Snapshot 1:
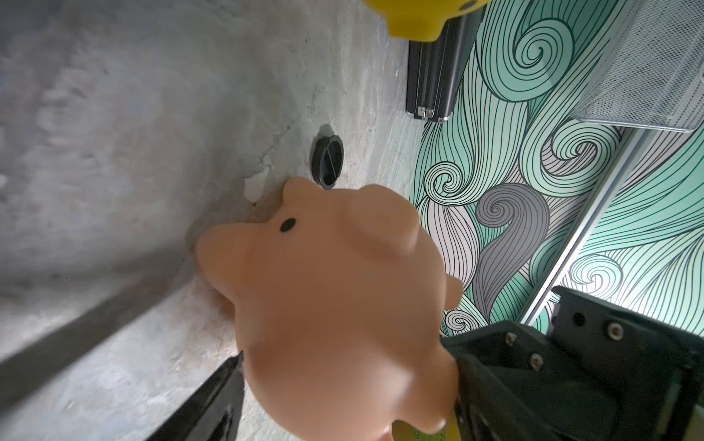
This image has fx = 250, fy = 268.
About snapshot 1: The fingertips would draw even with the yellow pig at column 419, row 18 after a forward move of 8.7cm.
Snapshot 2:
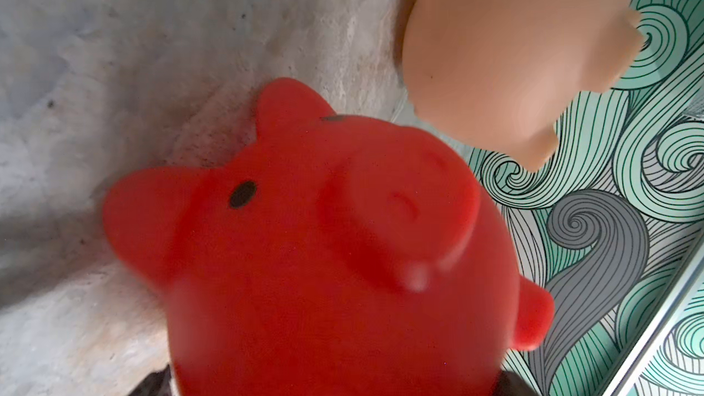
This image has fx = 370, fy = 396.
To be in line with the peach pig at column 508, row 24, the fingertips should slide 8.2cm right.
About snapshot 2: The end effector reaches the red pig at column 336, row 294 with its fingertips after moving 0.2cm right, 3.3cm up and 0.5cm back.
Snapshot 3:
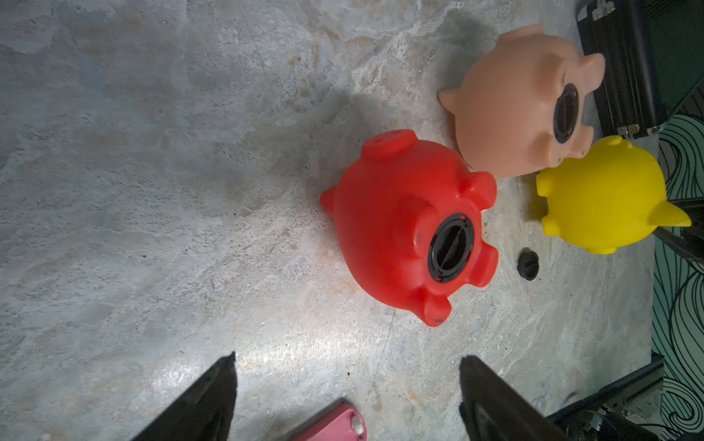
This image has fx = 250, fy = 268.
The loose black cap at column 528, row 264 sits 34.5cm from the gripper's fingertips.
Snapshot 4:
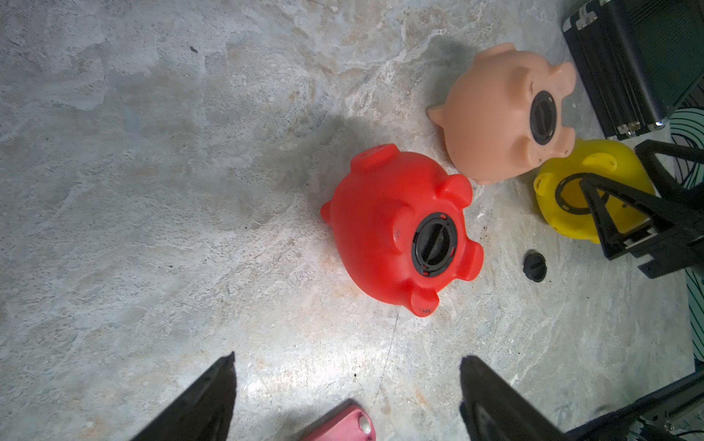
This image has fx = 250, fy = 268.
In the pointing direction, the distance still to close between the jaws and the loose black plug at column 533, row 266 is 21.2cm.
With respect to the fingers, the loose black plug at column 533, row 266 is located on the right.
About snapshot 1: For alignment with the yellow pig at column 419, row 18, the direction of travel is right.
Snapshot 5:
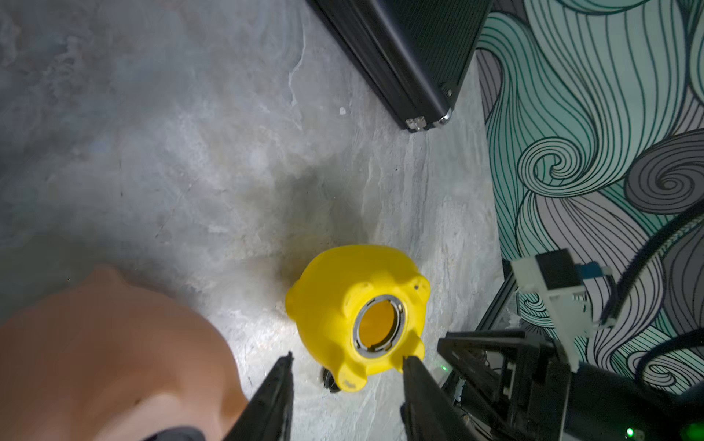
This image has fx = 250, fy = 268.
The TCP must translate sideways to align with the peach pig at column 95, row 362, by 9.4cm left.
